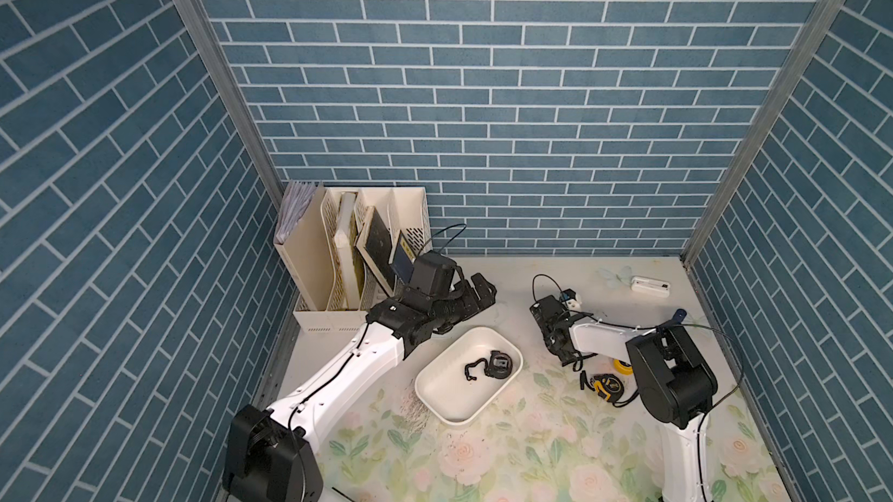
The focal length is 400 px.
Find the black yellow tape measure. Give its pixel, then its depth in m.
(608, 386), 0.924 m
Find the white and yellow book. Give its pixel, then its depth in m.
(348, 241), 0.899 m
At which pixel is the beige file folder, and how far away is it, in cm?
(301, 239), 87.8 cm
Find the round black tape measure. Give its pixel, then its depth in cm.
(499, 364), 95.7 cm
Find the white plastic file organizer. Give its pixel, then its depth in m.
(373, 236), 1.011 m
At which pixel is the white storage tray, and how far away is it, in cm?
(463, 380), 96.4 cm
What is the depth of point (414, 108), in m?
0.917
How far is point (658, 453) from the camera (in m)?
0.864
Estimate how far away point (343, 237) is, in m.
0.896
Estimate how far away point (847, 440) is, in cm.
73.2
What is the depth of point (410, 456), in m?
0.859
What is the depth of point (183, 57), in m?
0.762
